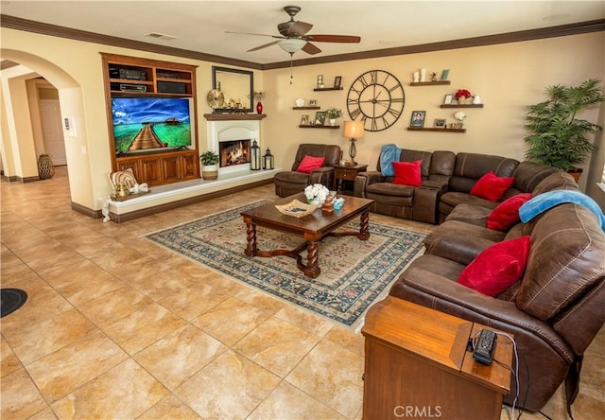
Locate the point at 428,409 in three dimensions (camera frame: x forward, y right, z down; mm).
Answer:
(1413, 529, 835)

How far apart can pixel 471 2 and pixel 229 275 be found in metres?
3.75

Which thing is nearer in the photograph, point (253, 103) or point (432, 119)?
point (432, 119)

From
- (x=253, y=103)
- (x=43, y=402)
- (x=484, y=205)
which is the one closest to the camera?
(x=43, y=402)

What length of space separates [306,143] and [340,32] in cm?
286

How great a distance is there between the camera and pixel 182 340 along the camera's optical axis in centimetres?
248

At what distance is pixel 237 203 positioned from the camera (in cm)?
611

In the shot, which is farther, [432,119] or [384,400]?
[432,119]

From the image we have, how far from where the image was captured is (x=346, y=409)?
1905 millimetres

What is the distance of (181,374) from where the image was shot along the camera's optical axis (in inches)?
85.0

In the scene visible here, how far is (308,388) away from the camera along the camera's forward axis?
2.05 metres

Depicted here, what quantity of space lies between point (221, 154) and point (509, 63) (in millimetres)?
5280

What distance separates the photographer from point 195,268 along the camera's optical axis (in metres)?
3.60

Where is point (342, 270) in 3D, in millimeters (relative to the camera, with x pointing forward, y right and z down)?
(3576, 427, 637)

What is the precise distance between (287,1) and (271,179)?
467cm

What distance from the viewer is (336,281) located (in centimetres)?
335

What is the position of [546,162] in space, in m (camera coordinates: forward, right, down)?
(4.45, 3.23, -0.63)

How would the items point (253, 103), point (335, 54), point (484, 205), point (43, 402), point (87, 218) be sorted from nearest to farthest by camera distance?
1. point (43, 402)
2. point (484, 205)
3. point (87, 218)
4. point (335, 54)
5. point (253, 103)

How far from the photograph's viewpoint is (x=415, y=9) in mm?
3688

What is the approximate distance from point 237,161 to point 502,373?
686cm

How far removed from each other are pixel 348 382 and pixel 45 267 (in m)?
3.42

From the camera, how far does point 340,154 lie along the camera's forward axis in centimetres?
655
